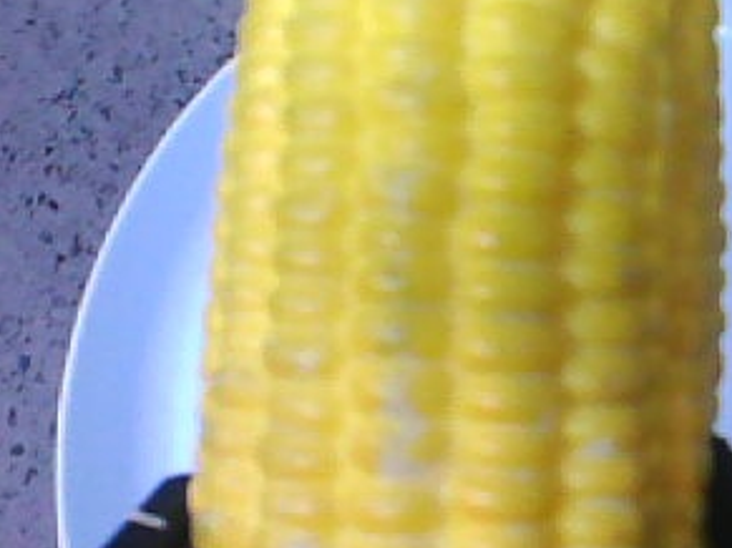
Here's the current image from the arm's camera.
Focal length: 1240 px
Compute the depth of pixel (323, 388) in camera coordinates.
8.8 cm
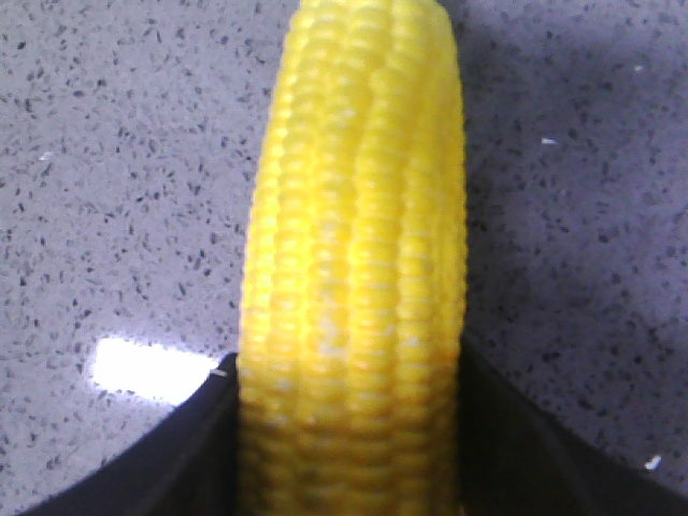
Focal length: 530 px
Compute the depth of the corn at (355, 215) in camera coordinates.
9.2 cm
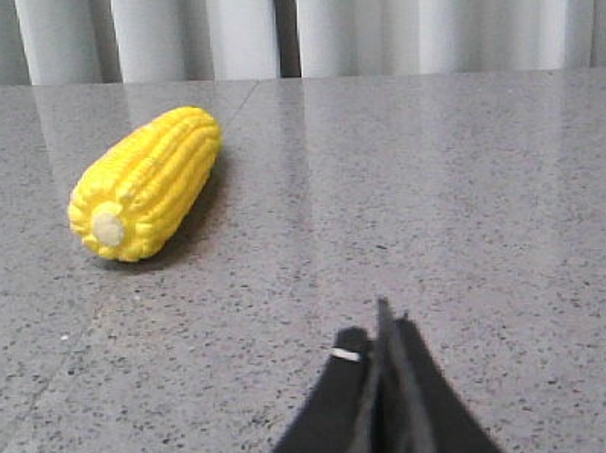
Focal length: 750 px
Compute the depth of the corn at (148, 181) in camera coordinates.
36.7 cm
